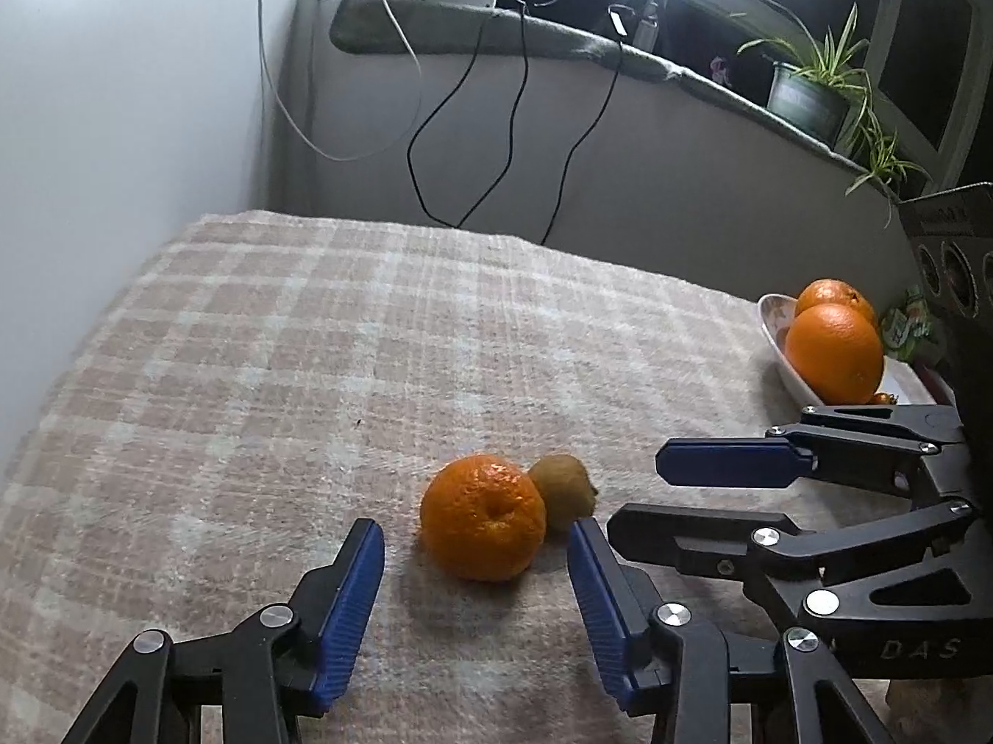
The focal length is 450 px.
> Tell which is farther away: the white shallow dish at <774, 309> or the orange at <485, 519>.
white shallow dish
